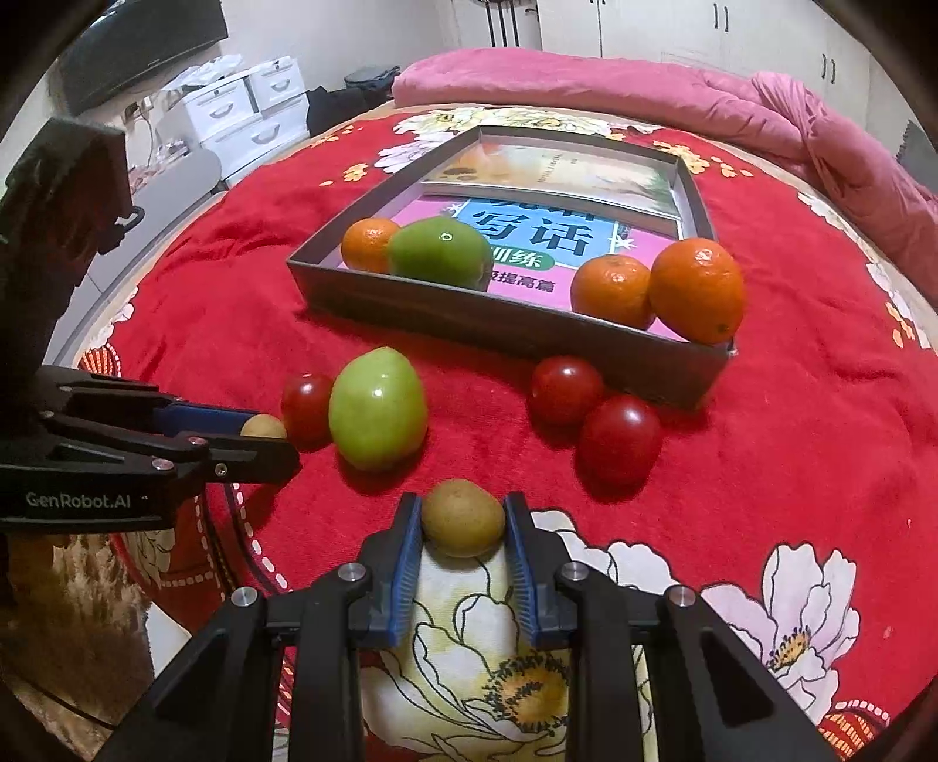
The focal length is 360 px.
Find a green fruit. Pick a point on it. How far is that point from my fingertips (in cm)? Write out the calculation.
Where the fingertips would meet: pixel (468, 509), depth: about 12.9 cm
Green fruit: pixel (376, 403), depth: about 12.6 cm
Forward = object depth - fingertip depth = 12.6 - 12.9 = -0.3 cm
Right of the fingertips: about -3.3 cm
Down from the fingertips: about -3.9 cm
Straight-line distance = sqrt(forward^2 + right^2 + down^2) = sqrt((-0.3)^2 + (-3.3)^2 + (-3.9)^2) = 5.1 cm
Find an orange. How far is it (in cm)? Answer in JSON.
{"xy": [698, 289], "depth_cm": 10.2}
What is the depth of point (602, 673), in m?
0.05
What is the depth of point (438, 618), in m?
0.10
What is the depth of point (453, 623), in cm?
10.4
